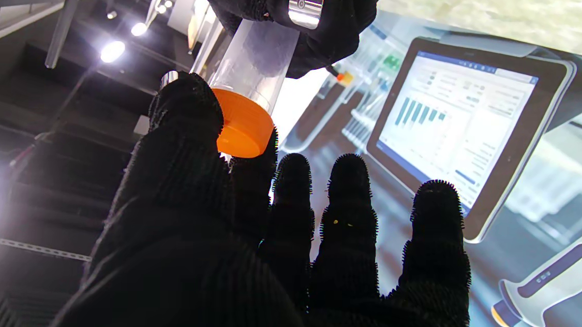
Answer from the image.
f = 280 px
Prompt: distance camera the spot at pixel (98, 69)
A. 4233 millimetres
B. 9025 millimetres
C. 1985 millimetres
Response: A.

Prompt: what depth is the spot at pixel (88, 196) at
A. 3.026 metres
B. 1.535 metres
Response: A.

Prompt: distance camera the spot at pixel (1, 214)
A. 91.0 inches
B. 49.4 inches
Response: A.

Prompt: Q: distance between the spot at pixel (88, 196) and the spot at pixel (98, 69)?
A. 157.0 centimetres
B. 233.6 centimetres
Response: B.

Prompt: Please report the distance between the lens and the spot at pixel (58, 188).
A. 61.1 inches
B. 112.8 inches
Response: B.

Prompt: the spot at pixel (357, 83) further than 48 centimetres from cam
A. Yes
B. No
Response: A.

